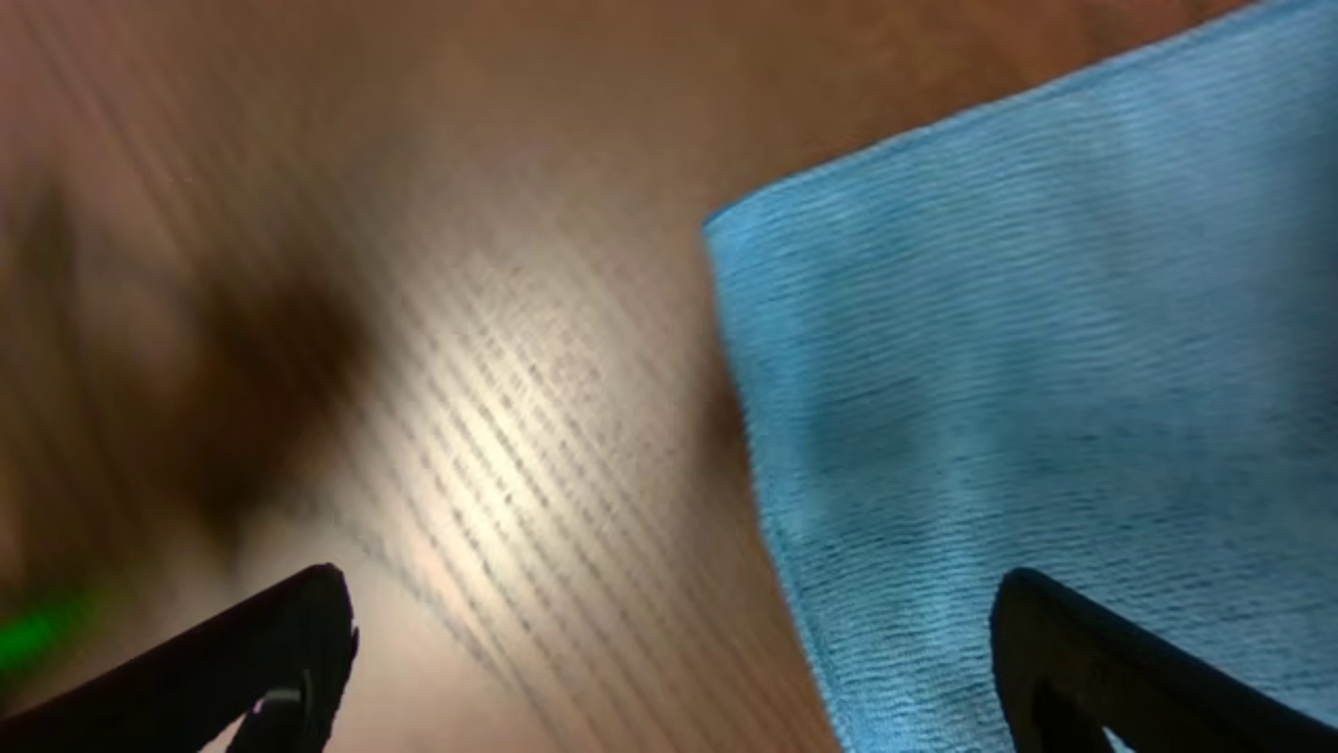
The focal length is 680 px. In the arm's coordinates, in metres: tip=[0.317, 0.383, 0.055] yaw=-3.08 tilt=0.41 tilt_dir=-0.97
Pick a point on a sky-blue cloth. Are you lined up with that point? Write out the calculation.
Sky-blue cloth: pixel (1029, 293)
Where the gripper would land: (723, 503)
Error right in the image ≈ 0.062 m
Error up in the image ≈ 0.048 m
Image right, in the arm's axes = (cos(yaw), sin(yaw)) = (cos(-3.08), sin(-3.08)) = (-0.998, -0.062)
Image up, in the arm's axes = (-sin(yaw), cos(yaw)) = (0.062, -0.998)
Move = error right · image right + error up · image up = 0.062 · (-0.998, -0.062) + 0.048 · (0.062, -0.998) = (-0.059, -0.052) m
New position = tip + move = (0.317, 0.383) + (-0.059, -0.052) = (0.258, 0.331) m
Distance to move = √((-0.059)² + (-0.052)²) = 0.079 m
Lined up (within 0.02 m)? 0.079 ≥ 0.02, so no
